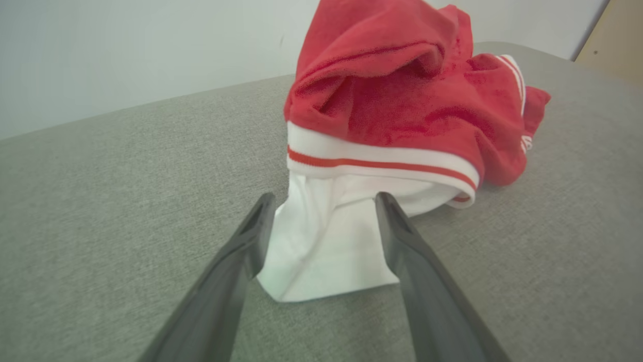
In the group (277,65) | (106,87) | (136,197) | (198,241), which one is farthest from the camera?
(277,65)

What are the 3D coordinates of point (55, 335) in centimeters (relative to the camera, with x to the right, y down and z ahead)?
(-11.5, 6.7, 9.7)

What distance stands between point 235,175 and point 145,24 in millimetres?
354

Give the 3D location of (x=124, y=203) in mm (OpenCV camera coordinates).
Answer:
(-122, 14, 151)

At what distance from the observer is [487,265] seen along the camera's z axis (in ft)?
0.440

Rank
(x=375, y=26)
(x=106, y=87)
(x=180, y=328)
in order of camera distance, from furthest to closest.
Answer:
1. (x=106, y=87)
2. (x=375, y=26)
3. (x=180, y=328)

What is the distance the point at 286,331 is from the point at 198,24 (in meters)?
0.455

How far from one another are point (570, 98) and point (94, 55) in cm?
65.7

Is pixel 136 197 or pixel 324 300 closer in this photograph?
pixel 324 300

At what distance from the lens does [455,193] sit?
135 mm

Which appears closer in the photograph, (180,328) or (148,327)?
(180,328)

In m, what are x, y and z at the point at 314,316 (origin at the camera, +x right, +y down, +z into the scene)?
(-0.003, 0.062, 0.110)

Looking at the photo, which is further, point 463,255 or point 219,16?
point 219,16

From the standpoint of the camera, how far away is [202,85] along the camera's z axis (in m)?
0.440

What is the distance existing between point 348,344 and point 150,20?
0.476 meters

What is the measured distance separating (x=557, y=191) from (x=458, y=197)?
0.106 meters

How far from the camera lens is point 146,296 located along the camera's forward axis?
0.366ft

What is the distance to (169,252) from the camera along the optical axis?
0.128 meters

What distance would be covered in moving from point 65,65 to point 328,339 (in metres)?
0.495

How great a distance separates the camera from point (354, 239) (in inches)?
5.00

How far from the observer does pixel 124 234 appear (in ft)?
0.441

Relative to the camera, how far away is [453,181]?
0.128 meters

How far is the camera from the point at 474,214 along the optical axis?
158mm
